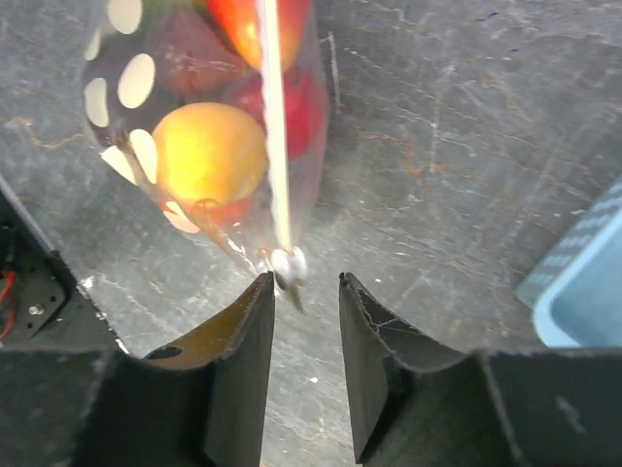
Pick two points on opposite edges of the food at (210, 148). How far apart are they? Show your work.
Actual size ≈ 5.2 cm
Edges: (206, 102), (215, 207)
Size in pixels = √((215 − 206)² + (207 − 102)²) = 105 px
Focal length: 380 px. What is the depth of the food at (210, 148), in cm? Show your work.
Distance from the camera = focal length × actual size / size in pixels = 380 × 5.2 / 105 = 18.8 cm
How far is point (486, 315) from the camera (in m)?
0.274
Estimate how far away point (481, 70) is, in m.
0.279
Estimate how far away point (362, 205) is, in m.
0.300
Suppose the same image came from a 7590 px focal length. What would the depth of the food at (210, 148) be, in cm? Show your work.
Distance from the camera = focal length × actual size / size in pixels = 7590 × 5.2 / 105 = 375.9 cm
